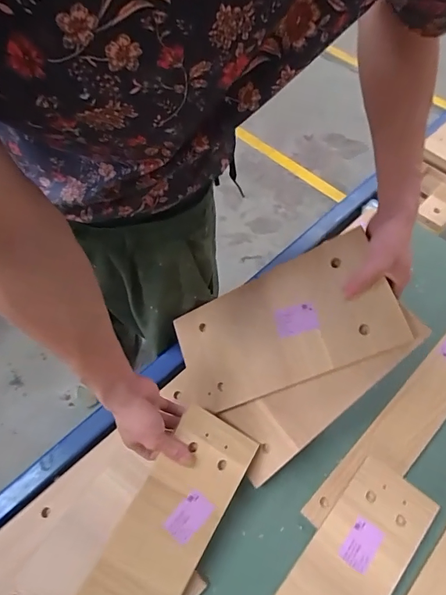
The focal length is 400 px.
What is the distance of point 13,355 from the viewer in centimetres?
139.0

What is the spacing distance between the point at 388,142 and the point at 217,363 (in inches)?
14.75

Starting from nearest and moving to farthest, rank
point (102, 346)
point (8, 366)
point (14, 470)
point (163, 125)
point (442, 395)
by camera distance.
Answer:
1. point (163, 125)
2. point (102, 346)
3. point (442, 395)
4. point (14, 470)
5. point (8, 366)

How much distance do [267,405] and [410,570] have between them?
11.65 inches

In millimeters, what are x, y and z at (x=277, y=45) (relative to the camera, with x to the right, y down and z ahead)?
(37, -170, 280)

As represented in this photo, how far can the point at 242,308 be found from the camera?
612 millimetres

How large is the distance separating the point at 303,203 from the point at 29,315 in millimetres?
1492

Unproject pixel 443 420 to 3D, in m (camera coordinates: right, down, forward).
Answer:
(0.354, 0.197, 0.624)

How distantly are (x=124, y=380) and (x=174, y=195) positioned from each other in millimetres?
219

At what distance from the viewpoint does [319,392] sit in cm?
54.1

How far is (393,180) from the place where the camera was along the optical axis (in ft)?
1.608

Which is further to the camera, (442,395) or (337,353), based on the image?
(442,395)

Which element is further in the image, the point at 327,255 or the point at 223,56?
the point at 327,255

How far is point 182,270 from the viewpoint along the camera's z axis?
1.902 feet

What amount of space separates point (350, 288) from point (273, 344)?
13.8 centimetres

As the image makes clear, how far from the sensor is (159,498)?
51.1 centimetres

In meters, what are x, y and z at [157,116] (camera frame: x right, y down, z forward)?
(-0.043, -0.121, 0.277)

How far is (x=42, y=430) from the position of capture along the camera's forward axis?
1.250m

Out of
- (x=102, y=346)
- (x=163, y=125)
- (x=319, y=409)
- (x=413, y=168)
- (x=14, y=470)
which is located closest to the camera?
(x=163, y=125)

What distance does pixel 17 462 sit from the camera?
1182 mm

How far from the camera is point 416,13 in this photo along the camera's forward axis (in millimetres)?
335

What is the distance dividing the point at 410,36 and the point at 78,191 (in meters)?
0.373

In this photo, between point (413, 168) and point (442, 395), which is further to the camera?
point (442, 395)
